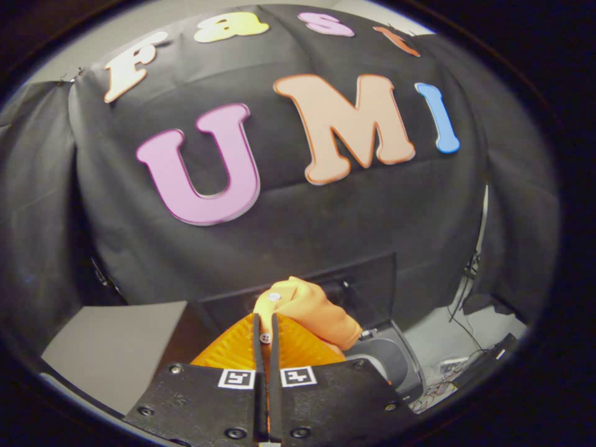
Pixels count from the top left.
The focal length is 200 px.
> What distance separates the washing machine at (393, 357) from the camera? Answer in inches.
11.8
> Is the surface at (171, 170) further back in the scene than the surface at (180, 310)? Answer yes or no.
Yes
> What is the Euclidean distance between the washing machine at (393, 357) and the surface at (133, 166)? Answer in inches.
31.3
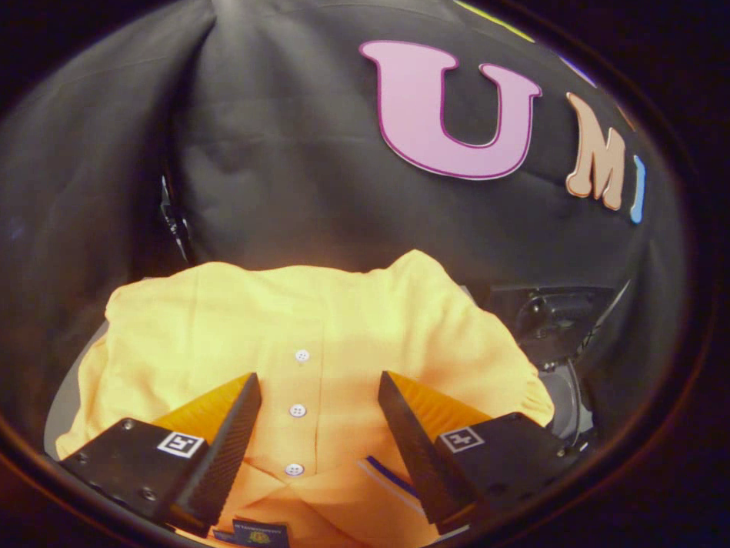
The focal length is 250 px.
> What distance separates the surface at (138, 145) from the camera? Answer in inches.
8.4
> Is the surface at (271, 224) further back in the scene than the surface at (449, 427)? Answer yes or no.
Yes
> What is the Euclidean distance between the surface at (368, 258) and the surface at (271, 224)? Answer in inches.
7.9
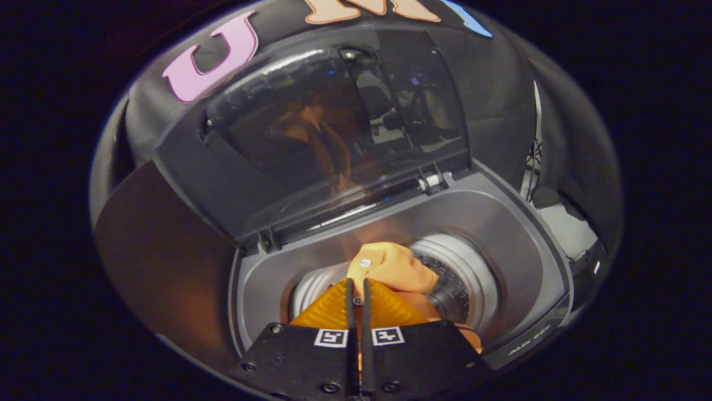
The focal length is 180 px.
> What distance separates the surface at (283, 282) from the camera? Answer in inches.
7.9
> Is the surface at (282, 284) further back in the scene than the surface at (488, 321)? Answer yes or no.
Yes
> What is the Euclidean distance between the surface at (488, 321) and the surface at (283, 282)? Answer in inches.
9.9
